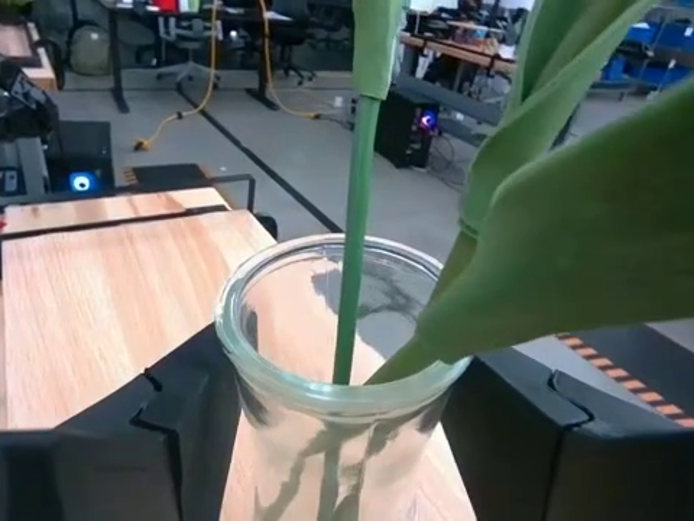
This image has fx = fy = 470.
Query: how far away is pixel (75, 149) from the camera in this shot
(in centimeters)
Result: 172.3 centimeters
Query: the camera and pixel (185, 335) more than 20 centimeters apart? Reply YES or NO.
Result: YES
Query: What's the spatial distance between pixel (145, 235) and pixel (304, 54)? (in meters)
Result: 4.575 meters
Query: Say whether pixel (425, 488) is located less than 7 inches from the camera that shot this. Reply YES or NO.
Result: NO
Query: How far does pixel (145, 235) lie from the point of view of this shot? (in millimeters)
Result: 356 millimeters
